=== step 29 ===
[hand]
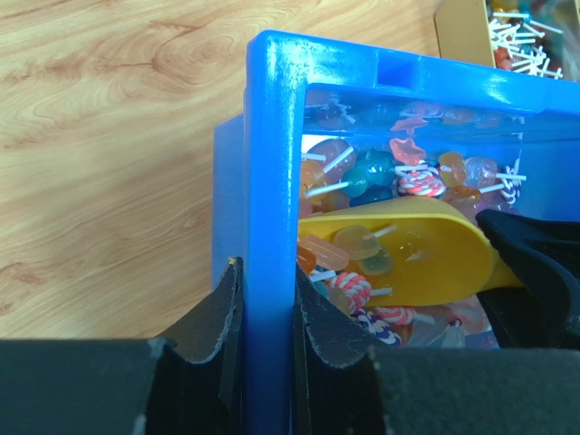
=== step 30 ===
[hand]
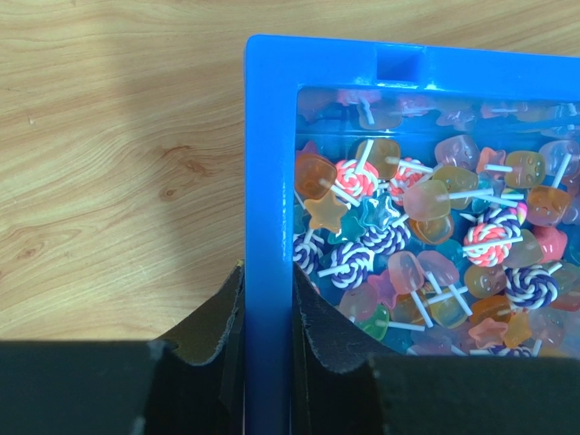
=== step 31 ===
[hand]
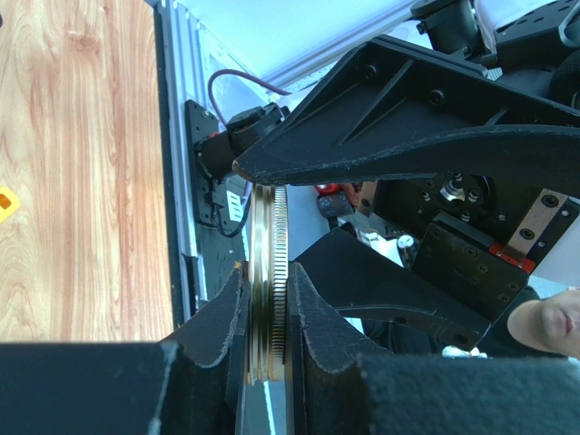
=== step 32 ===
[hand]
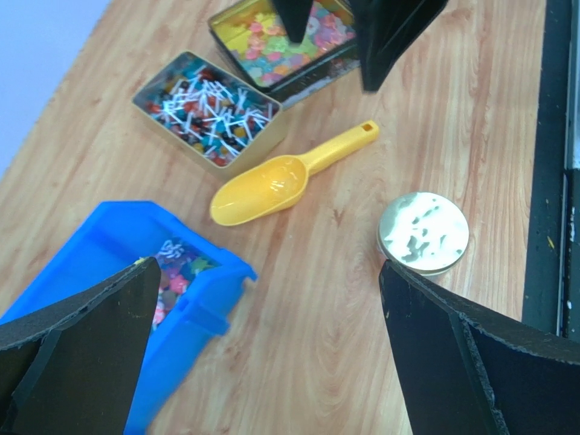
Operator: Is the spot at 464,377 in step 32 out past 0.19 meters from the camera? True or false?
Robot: False.
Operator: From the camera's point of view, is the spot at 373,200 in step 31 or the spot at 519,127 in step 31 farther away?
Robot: The spot at 373,200 in step 31.
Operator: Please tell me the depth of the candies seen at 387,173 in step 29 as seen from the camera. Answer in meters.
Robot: 0.216 meters.
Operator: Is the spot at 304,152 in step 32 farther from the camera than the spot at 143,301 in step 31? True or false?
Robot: True.
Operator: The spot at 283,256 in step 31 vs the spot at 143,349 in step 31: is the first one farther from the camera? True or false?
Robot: True.
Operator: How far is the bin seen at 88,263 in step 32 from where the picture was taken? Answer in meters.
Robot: 0.399 meters.
